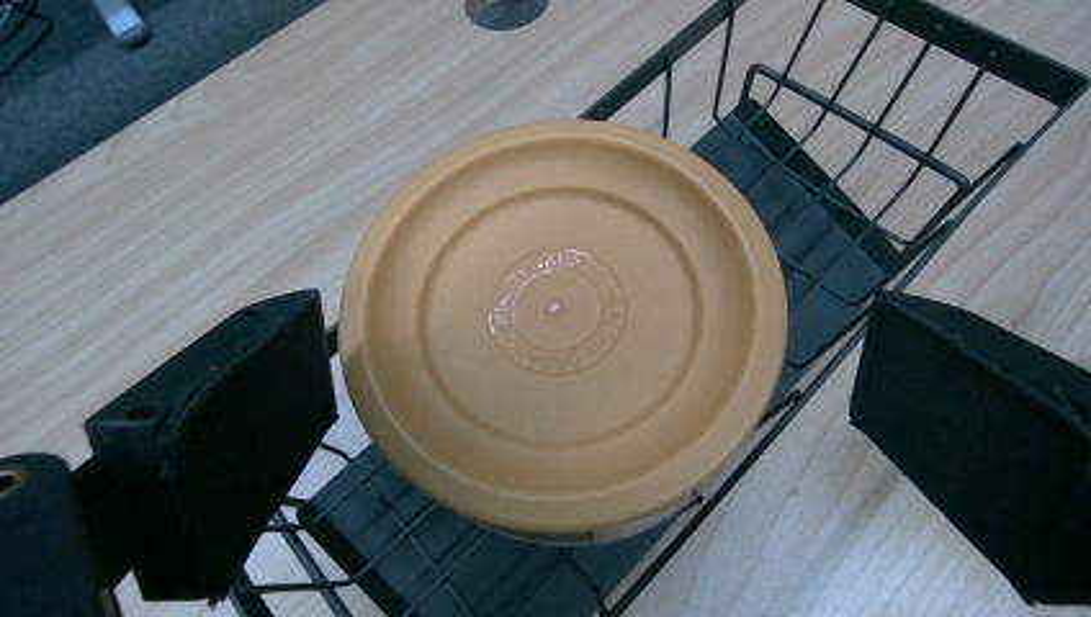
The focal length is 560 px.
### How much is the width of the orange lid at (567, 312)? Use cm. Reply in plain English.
The true width of the orange lid at (567, 312) is 7.6 cm.

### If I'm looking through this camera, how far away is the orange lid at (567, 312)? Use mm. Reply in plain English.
The orange lid at (567, 312) lies at roughly 104 mm from the camera.

